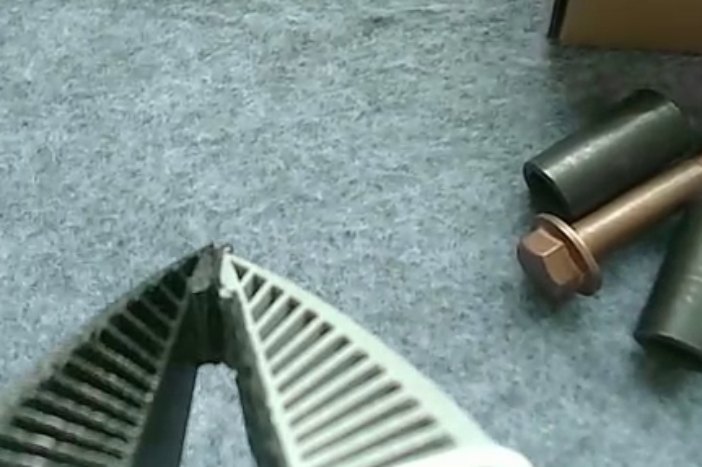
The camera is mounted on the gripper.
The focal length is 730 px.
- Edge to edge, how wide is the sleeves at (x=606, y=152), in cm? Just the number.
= 1.7
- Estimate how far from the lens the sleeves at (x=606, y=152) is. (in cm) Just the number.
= 16.8
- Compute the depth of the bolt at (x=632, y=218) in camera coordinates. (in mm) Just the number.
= 166
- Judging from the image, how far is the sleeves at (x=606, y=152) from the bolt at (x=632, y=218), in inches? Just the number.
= 0.6
